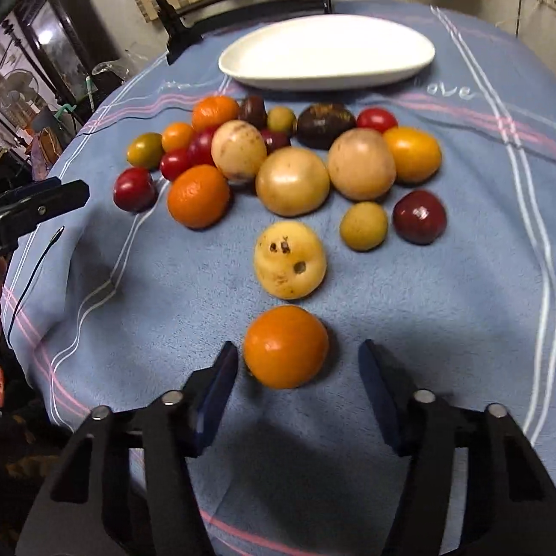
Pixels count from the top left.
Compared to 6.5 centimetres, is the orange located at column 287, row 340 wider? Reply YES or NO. NO
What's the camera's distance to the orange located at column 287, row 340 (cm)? 10.3 centimetres
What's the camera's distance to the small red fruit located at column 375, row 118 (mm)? 153 millimetres
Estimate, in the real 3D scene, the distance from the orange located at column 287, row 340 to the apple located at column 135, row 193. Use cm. 17.7 centimetres
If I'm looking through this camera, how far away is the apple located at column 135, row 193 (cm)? 17.7 centimetres
